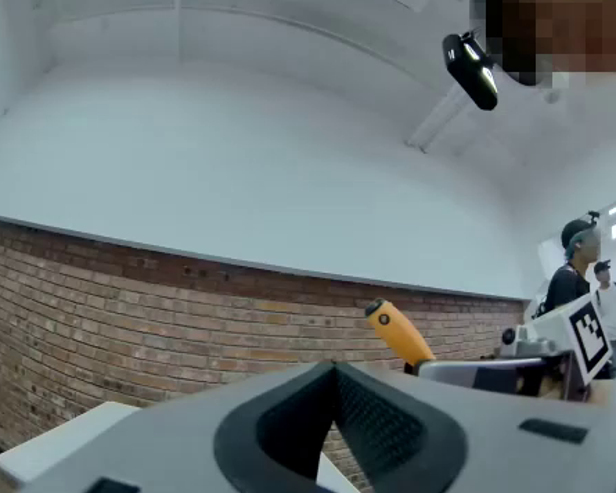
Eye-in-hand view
- From the camera, how far is the point at (325, 313)?
- Estimated at 108.5 cm.
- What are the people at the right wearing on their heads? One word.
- Caps
- Work out how far the point at (193, 103) is from the camera's viewpoint.
- Roughly 123.7 cm.
- Tell me the distance from the viewpoint to the screwdriver handle at (399, 330).
- It's about 14.5 cm away.
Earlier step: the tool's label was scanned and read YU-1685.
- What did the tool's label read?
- YU-1685
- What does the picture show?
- A gripper's view of a yellow-orange handle near a square marker, with a brick and white wall behind and people at the right.
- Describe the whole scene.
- A dark gripper is in the foreground over a pale surface, with a yellow-orange handle with a black end and a grey object beyond it. Behind them is a wall with brick below and white above, under a white ceiling. At the right are a black-and-white square marker and people wearing dark caps.
- Can you tell if the point at (428, 385) is more than 3.9 cm away from the camera? Reply YES or NO.
- YES
